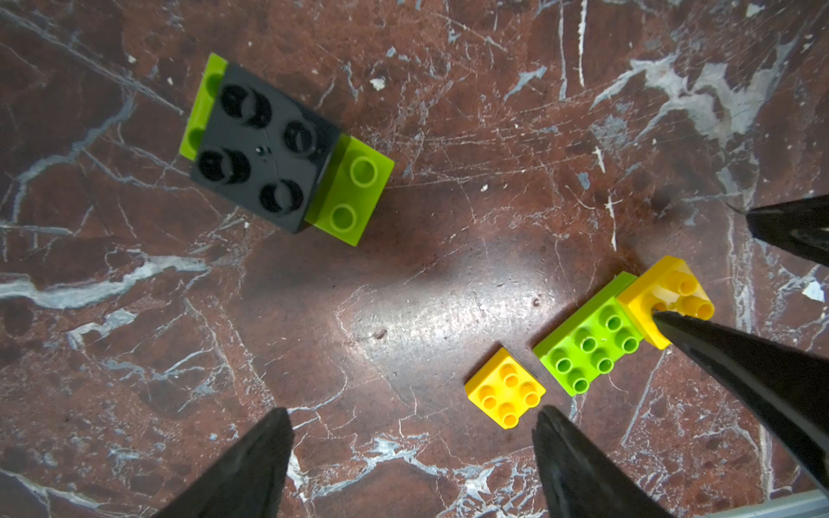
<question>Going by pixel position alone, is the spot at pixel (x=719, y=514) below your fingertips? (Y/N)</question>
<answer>Y</answer>
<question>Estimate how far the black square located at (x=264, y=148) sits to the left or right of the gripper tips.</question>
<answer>4.0 cm to the left</answer>
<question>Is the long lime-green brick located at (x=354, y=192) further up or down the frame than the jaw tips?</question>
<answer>up</answer>
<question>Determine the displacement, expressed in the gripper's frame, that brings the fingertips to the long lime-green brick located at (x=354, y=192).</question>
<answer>2.1 cm to the left / 6.2 cm up / 3.8 cm forward</answer>
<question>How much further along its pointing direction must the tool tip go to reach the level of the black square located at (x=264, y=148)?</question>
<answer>2.0 cm</answer>
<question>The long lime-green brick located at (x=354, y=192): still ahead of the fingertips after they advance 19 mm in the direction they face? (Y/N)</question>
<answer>Y</answer>
